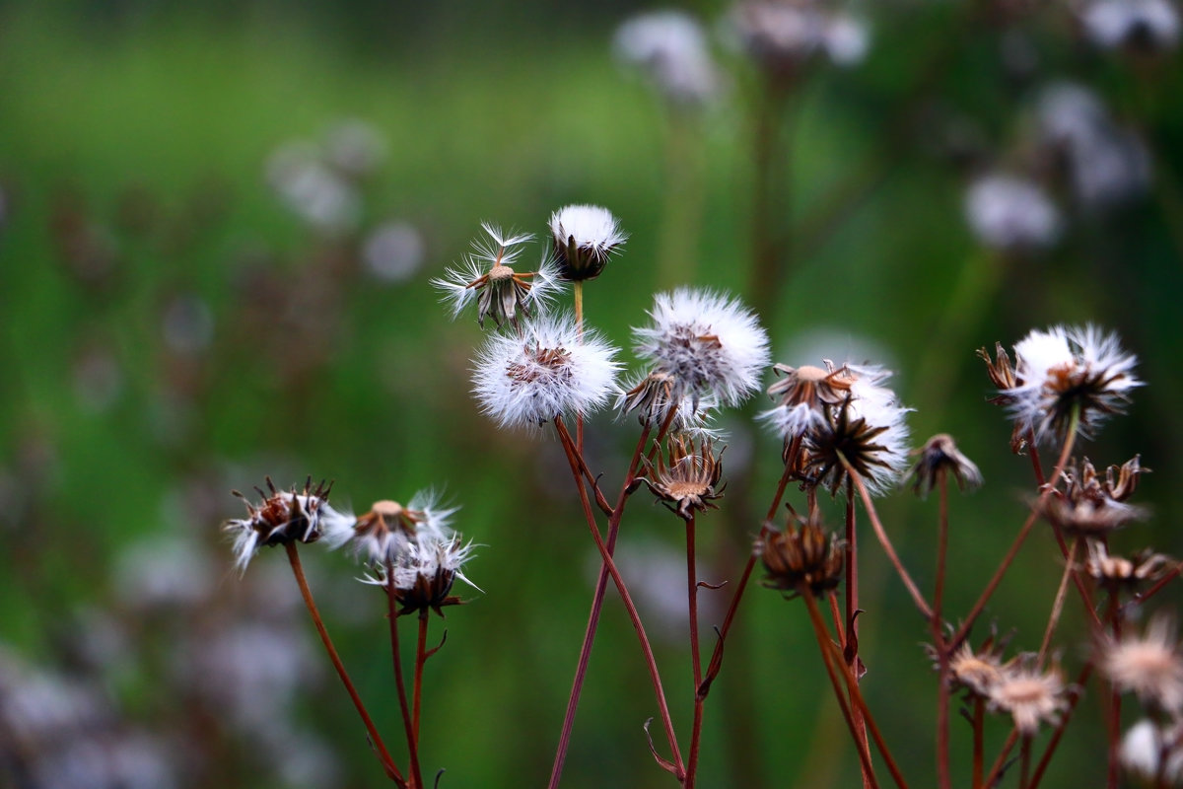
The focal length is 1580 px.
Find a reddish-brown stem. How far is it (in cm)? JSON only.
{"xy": [626, 599], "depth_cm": 27.2}
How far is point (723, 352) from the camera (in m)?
0.29
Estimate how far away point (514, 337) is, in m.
0.30
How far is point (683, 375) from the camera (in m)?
0.28
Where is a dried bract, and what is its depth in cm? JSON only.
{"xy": [686, 476], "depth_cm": 28.7}
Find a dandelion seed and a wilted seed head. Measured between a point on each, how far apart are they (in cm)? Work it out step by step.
Dandelion seed: at (543, 373), depth ≈ 29.4 cm
Wilted seed head: at (285, 520), depth ≈ 28.4 cm
Gap across the image ≈ 5.3 cm
Depth gap = 29.4 - 28.4 = 1.0 cm
Total distance = √(gap across the image² + depth gap²) = √(5.3² + 1.0²) = 5.4 cm
